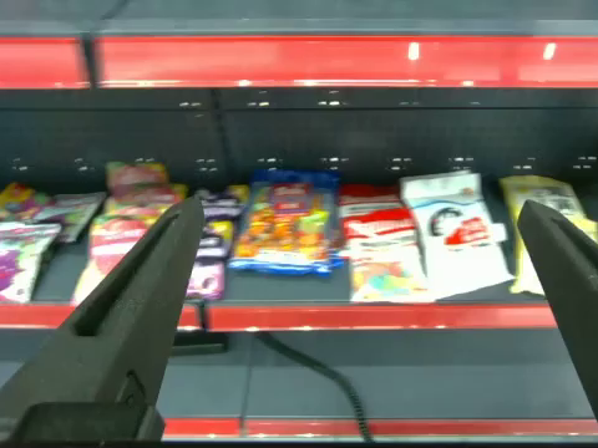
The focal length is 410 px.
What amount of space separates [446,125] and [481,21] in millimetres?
403

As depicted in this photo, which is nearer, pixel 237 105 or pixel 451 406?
pixel 237 105

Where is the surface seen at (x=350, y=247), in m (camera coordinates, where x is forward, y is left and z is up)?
(0.665, -0.086, -0.039)

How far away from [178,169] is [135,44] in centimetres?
48.4

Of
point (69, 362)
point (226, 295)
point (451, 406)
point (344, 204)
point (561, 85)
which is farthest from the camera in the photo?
point (451, 406)

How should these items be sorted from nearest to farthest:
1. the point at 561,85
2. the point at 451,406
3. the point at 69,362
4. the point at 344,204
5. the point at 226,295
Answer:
1. the point at 69,362
2. the point at 561,85
3. the point at 226,295
4. the point at 344,204
5. the point at 451,406

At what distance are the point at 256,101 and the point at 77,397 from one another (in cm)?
68.8

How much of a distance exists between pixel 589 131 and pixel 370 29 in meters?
0.605

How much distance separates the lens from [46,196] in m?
0.851

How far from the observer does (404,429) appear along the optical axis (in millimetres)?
878

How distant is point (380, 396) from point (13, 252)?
773 mm

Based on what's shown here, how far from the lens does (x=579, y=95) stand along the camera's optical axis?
663 mm

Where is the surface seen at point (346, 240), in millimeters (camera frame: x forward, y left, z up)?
(675, -81, -29)

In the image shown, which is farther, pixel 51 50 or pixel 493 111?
pixel 493 111

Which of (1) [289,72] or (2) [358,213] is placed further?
(2) [358,213]

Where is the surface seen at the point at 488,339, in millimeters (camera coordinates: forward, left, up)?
(967, -470, -286)

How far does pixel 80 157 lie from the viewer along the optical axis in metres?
0.822

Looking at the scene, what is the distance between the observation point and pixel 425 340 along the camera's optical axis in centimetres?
97.9

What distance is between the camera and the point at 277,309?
0.631 meters

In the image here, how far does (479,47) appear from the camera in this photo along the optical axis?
32.5 centimetres

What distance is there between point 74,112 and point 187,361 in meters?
0.588

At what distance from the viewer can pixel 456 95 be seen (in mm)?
680

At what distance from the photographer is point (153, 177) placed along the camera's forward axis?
2.723ft
